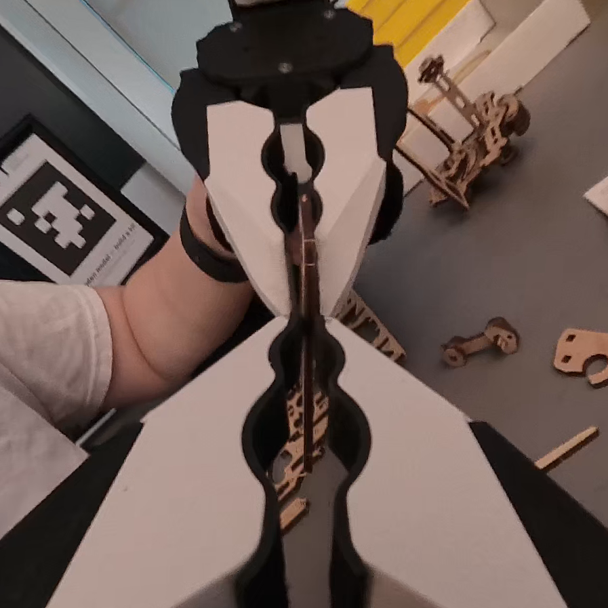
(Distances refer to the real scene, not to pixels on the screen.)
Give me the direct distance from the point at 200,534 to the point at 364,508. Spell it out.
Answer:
twenty-three millimetres
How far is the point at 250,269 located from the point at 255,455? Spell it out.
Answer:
ninety-three millimetres
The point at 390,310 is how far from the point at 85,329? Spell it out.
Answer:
two hundred forty millimetres
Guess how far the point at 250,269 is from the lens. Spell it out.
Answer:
one hundred seventy-four millimetres
